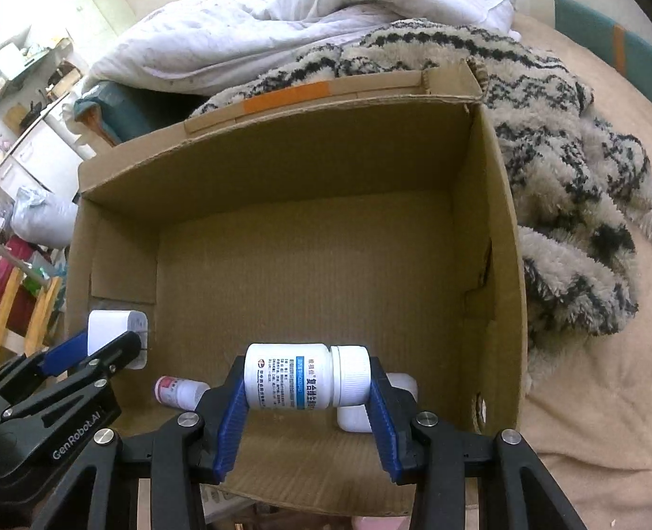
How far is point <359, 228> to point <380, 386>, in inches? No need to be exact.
6 in.
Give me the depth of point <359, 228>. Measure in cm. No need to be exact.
22 cm.
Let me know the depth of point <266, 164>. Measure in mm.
172 mm.
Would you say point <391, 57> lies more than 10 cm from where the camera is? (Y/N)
Y.
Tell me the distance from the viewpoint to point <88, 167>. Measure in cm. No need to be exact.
18 cm.
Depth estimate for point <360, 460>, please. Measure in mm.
140 mm.
